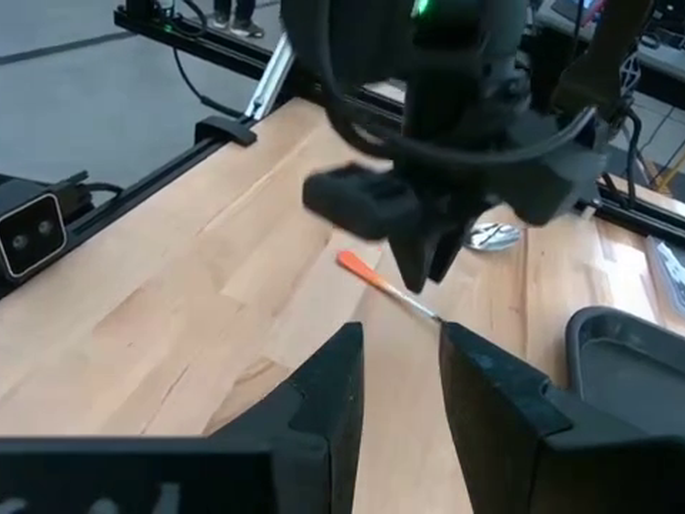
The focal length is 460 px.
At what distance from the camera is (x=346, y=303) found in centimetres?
35.2

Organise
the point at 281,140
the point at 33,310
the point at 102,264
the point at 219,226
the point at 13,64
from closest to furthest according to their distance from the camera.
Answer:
the point at 33,310, the point at 102,264, the point at 219,226, the point at 281,140, the point at 13,64

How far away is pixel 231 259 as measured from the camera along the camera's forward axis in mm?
358

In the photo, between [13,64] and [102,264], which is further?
[13,64]

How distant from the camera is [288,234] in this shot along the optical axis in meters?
0.397

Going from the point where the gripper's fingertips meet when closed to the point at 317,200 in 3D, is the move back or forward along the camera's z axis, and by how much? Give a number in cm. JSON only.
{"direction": "forward", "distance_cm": 10.8}

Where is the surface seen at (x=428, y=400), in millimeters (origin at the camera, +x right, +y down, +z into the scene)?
(57, 95, 303)

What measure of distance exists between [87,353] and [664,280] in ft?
1.816

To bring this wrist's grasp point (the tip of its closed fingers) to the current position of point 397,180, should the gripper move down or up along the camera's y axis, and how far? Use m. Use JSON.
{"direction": "up", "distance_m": 0.057}

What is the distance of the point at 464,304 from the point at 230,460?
369 mm

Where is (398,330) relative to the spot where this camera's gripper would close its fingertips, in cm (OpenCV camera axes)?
(2.7, 3.6, 23.5)

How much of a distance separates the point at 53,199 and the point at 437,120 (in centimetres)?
24.2

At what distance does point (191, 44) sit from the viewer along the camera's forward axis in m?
0.649

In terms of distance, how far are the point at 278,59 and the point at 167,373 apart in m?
0.414

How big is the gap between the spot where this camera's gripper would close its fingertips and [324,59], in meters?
0.120

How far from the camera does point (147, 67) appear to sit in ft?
7.747

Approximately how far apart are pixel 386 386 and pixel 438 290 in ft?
0.386

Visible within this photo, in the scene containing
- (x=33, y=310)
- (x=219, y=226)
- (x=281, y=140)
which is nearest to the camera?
(x=33, y=310)

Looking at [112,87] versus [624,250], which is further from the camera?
[112,87]

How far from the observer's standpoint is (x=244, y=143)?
489 millimetres

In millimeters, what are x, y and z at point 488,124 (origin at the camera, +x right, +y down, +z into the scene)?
(74, -67, 230)

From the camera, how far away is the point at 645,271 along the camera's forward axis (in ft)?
1.664

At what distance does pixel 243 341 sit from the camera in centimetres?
30.2

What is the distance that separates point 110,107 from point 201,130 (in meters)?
1.760

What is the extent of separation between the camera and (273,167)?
472 millimetres

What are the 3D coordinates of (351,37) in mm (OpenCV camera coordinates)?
(4, -84, 178)

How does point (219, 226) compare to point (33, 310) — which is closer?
point (33, 310)
